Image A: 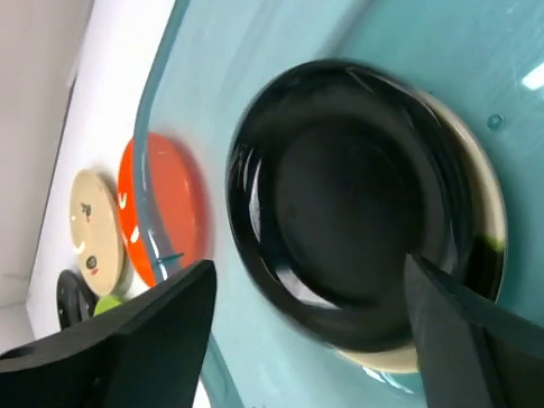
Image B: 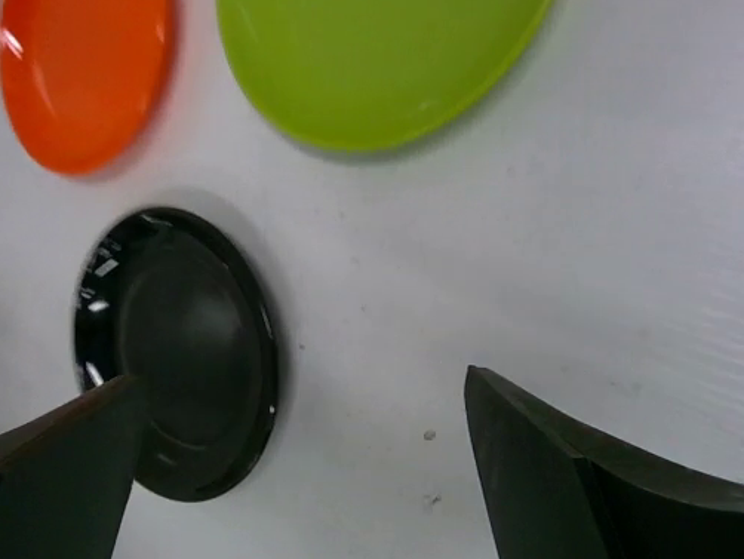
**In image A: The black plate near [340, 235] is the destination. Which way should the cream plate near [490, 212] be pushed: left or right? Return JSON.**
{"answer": "left"}

